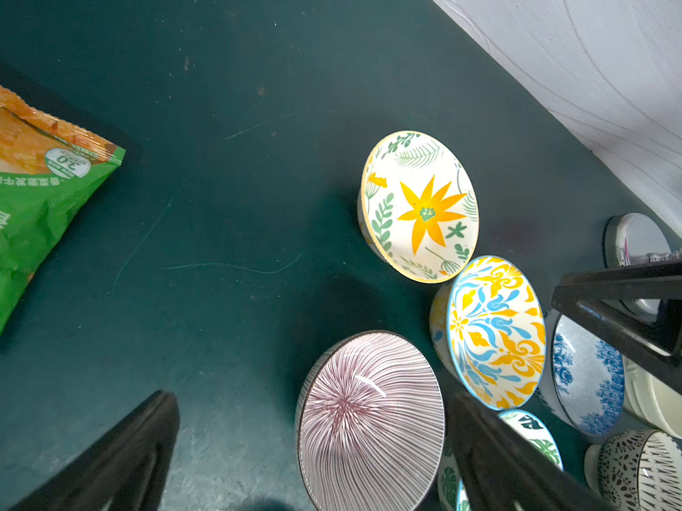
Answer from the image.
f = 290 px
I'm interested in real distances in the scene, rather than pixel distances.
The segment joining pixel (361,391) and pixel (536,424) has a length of 156 mm.
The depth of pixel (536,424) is 265 mm.
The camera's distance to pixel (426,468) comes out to 207 mm.
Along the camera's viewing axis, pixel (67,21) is 187 mm out.
